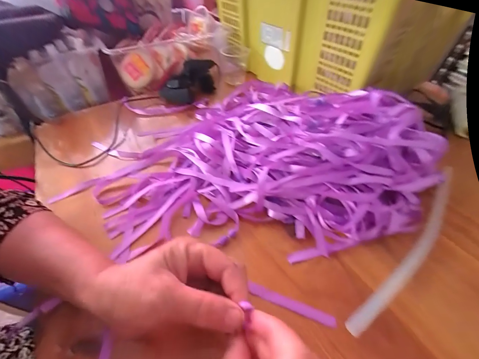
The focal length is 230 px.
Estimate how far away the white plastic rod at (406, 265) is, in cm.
26.7
